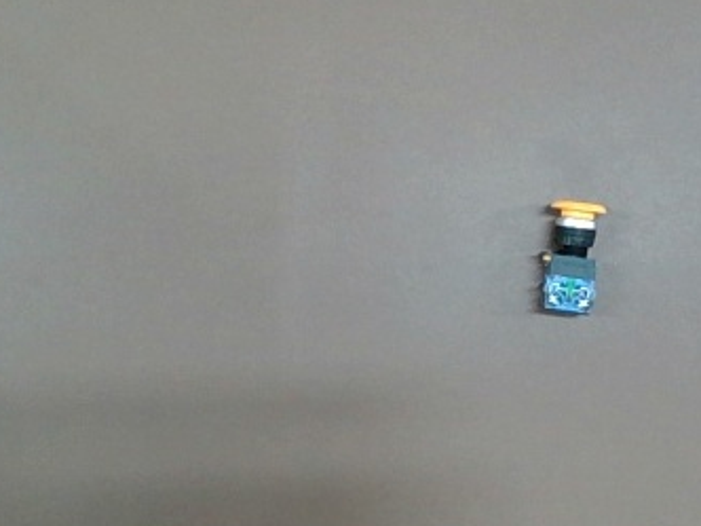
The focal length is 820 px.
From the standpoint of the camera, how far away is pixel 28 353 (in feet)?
2.05

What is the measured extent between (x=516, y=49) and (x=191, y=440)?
14.57 inches

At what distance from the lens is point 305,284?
1.980 feet

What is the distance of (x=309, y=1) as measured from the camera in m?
0.61

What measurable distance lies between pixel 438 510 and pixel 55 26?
1.467 ft

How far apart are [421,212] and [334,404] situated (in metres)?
0.15

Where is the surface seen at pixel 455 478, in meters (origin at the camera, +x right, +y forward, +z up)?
(0.077, 0.588, -0.159)

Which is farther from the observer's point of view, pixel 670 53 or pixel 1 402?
pixel 1 402

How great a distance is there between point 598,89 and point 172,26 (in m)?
0.31

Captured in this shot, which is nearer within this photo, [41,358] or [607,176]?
[607,176]

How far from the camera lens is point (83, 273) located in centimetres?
62.1

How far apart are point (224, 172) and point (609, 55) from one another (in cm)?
29.1

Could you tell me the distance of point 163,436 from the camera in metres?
0.61

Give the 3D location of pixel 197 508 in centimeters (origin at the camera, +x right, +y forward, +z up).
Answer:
(-11.1, 60.7, -18.1)

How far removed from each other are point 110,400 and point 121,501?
2.96 inches

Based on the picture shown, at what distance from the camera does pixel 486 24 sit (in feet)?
1.95

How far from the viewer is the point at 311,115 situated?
1.987 feet

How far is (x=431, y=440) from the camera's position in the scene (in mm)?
591

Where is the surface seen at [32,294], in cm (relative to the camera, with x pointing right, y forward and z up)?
(-22.9, 62.5, -2.4)

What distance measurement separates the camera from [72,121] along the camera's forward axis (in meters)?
0.62

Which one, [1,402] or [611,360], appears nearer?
[611,360]
